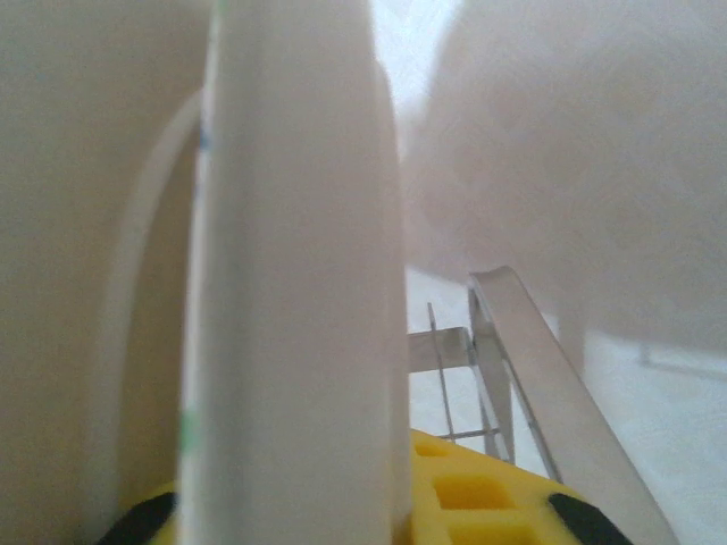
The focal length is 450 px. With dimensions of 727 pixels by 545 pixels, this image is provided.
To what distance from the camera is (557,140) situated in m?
0.248

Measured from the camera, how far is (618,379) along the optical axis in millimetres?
299

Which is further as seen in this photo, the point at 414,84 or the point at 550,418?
the point at 414,84

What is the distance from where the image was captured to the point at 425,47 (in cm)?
27.1

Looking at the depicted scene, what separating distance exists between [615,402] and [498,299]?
0.178 m

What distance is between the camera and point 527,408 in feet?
0.458

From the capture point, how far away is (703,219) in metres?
0.221

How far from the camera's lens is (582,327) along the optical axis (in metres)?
0.297

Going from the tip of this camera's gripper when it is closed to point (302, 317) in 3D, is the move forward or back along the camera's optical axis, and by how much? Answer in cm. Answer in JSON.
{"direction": "back", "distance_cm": 4.3}

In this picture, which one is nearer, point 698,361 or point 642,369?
point 698,361

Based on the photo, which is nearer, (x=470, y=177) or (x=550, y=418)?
(x=550, y=418)

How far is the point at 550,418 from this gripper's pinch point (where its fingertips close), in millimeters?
69

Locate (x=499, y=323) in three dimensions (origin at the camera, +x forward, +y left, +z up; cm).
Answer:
(18.4, -5.6, -1.9)

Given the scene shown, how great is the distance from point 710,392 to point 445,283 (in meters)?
0.182

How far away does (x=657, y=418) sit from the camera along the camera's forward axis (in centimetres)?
29.4

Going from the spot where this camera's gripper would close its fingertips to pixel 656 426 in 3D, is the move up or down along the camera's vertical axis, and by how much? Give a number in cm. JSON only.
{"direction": "down", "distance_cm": 6.5}

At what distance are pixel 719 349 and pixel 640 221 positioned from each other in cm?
8.5

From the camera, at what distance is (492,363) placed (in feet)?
0.842

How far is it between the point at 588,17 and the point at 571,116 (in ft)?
0.151

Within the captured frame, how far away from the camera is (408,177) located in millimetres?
331

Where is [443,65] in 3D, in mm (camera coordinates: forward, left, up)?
(270, -49, 128)

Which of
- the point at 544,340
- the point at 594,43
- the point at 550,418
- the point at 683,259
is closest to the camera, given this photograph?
the point at 550,418

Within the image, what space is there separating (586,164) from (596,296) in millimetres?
86

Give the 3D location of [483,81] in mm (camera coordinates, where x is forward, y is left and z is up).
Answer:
(259, -70, 114)

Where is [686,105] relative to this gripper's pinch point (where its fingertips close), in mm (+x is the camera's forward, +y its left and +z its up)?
(110, -148, 115)

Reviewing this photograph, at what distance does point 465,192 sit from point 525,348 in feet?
0.537

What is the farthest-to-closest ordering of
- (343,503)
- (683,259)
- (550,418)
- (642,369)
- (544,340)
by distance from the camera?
1. (642,369)
2. (683,259)
3. (544,340)
4. (550,418)
5. (343,503)
